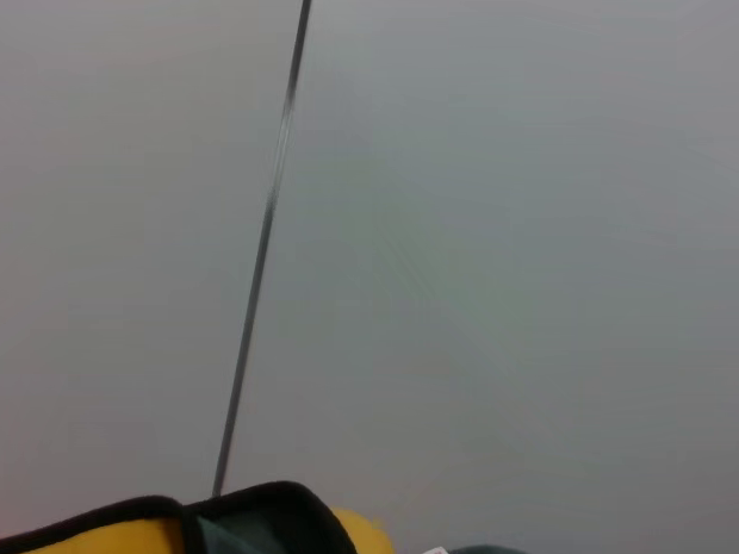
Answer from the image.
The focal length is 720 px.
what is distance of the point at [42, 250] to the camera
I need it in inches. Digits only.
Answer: 15
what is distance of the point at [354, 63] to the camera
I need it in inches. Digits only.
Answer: 17
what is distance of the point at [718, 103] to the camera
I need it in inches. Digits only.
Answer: 20
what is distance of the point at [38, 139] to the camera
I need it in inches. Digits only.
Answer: 15
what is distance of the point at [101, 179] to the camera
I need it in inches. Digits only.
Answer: 15
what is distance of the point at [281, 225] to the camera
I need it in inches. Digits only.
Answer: 16
